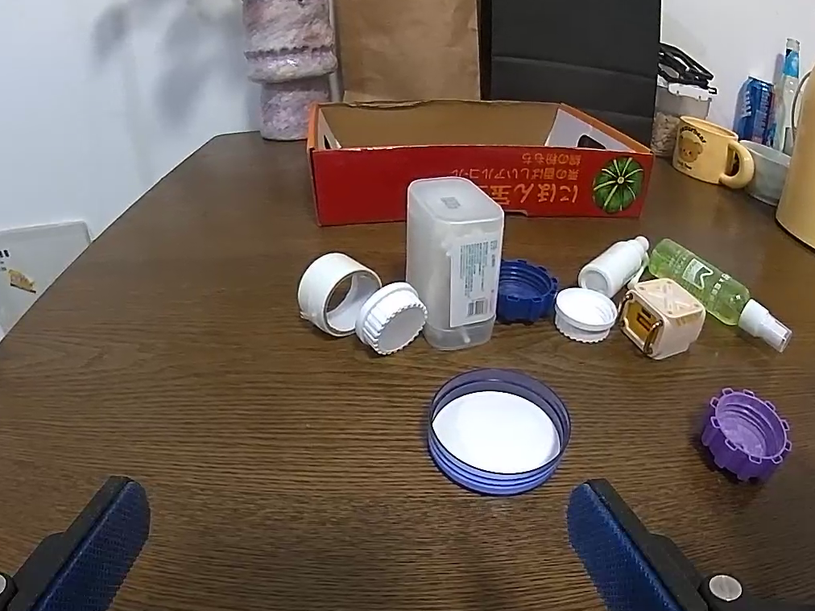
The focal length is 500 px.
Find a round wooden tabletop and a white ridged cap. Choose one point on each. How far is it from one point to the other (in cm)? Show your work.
Round wooden tabletop: at (230, 436), depth ≈ 23.6 cm
White ridged cap: at (391, 328), depth ≈ 26.1 cm
Gap in the image plane ≈ 9.6 cm
Depth gap = 26.1 − 23.6 = 2.5 cm
Straight-line distance = √(gap in the image plane² + depth gap²) = √(9.6² + 2.5²) = 9.9 cm
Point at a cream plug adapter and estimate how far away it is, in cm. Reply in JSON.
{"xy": [662, 328], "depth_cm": 24.6}
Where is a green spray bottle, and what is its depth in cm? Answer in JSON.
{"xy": [713, 291], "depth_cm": 28.1}
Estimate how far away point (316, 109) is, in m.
0.51
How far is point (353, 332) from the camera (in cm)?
29.3
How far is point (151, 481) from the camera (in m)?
0.21
